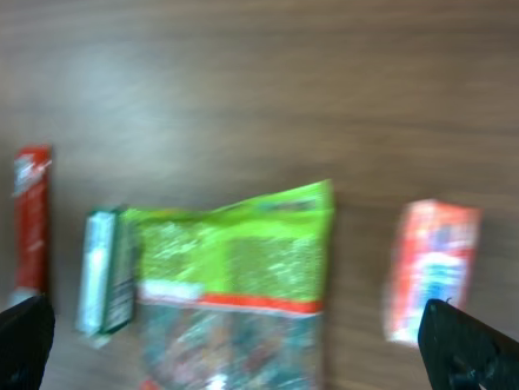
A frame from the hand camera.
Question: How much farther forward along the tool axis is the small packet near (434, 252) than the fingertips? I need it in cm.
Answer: 8.6 cm in the pointing direction.

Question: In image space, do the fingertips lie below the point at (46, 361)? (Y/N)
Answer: N.

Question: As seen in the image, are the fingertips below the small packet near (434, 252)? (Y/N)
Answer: Y.

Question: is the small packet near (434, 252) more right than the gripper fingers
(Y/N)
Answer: Y

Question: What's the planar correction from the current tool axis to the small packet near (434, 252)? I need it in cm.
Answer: Shift 9.9 cm to the right and 4.2 cm down.

